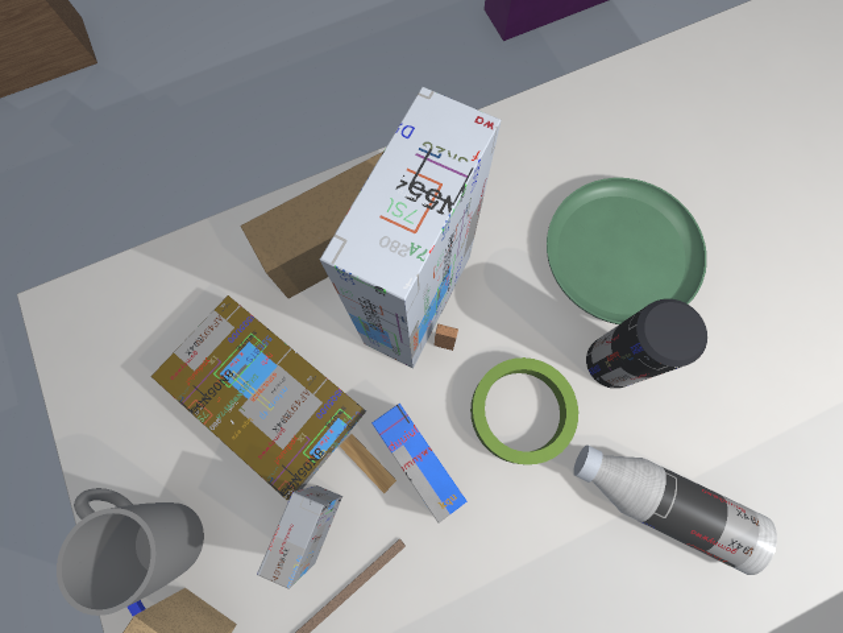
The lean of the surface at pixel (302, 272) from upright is 0°.
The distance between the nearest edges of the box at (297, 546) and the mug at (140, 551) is 76 millimetres.
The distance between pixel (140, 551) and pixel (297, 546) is 190 millimetres.
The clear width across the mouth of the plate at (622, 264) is 159 millimetres.
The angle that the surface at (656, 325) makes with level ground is 0°.
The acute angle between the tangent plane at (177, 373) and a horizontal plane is 0°.
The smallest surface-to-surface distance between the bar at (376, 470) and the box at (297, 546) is 29 millimetres.
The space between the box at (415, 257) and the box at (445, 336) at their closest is 7 millimetres.
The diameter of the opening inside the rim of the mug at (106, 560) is 65 millimetres.
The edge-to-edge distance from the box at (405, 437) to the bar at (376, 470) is 12 millimetres.
